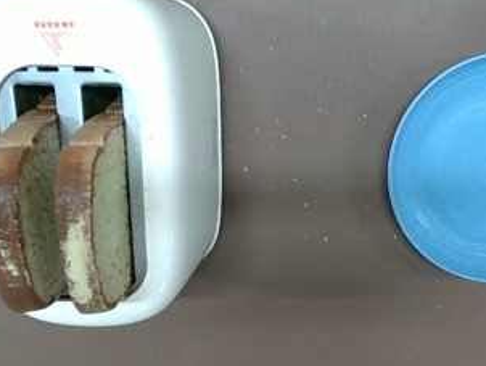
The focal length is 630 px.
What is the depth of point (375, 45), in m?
0.525
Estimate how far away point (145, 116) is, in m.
0.381
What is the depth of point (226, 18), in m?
0.519
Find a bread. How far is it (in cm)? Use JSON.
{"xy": [18, 168], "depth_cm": 33.0}
